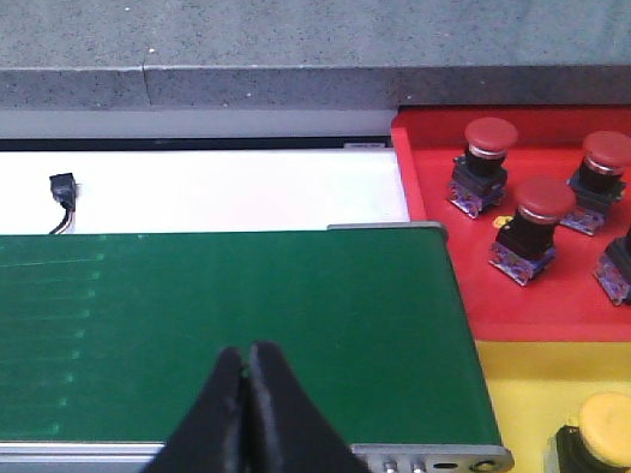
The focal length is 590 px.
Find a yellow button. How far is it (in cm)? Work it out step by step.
Pixel: (606, 411)
Opposite edges: (605, 393), (605, 462)
Span in pixels = 462 - 393 = 69 px
Real span: about 3.4 cm
Distance from the camera = focal length * real span / span in pixels = 590 * 3.4 / 69 = 29.1 cm
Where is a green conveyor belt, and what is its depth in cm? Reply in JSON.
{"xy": [65, 339], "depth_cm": 34.7}
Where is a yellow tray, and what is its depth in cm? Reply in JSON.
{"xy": [540, 382], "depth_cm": 38.5}
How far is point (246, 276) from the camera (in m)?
0.372
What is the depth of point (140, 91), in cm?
51.8
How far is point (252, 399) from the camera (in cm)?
9.1
